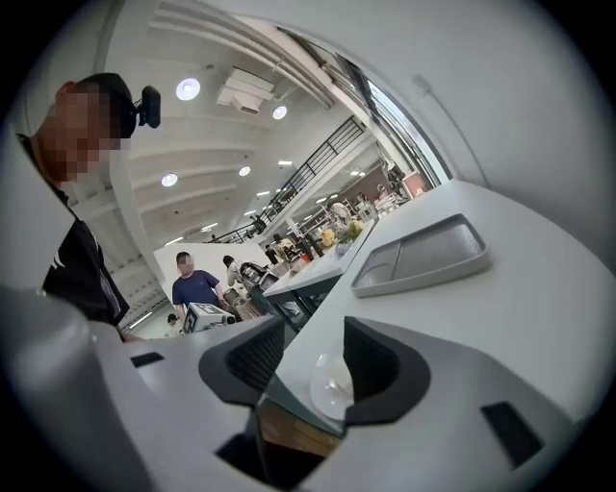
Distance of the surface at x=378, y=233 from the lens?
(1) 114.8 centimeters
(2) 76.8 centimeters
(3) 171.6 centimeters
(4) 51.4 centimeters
2
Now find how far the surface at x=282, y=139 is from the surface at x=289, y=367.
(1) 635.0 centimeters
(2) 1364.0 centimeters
1
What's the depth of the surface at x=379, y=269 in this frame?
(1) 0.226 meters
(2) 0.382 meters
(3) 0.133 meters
2
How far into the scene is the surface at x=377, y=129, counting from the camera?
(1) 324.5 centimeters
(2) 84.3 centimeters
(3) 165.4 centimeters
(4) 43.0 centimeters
1
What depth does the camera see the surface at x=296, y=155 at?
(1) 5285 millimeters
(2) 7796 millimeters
1
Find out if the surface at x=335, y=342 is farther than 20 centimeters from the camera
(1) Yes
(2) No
1
